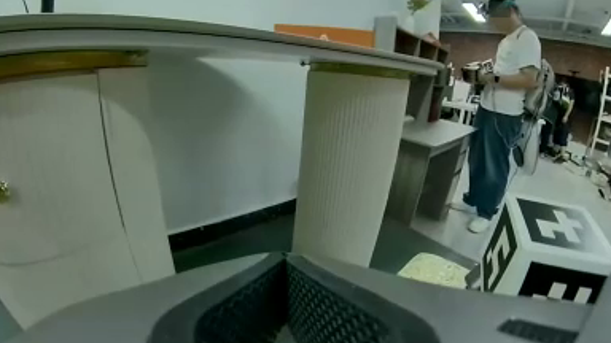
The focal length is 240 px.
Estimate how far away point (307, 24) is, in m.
0.96
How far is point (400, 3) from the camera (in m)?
1.29
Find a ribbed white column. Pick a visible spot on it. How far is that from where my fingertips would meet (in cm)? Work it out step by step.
Where the fingertips would meet: at (297, 247), depth ≈ 11.0 cm
Ribbed white column: at (352, 111), depth ≈ 54.8 cm
Ahead = object depth - fingertip depth = 54.8 - 11.0 = 43.8 cm
Right of the fingertips ≈ 16.0 cm
Down from the fingertips ≈ -11.5 cm
Distance = sqrt(ahead^2 + right^2 + down^2) = sqrt(43.8^2 + 16.0^2 + (-11.5)^2) = 48.0 cm
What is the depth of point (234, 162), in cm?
92.9
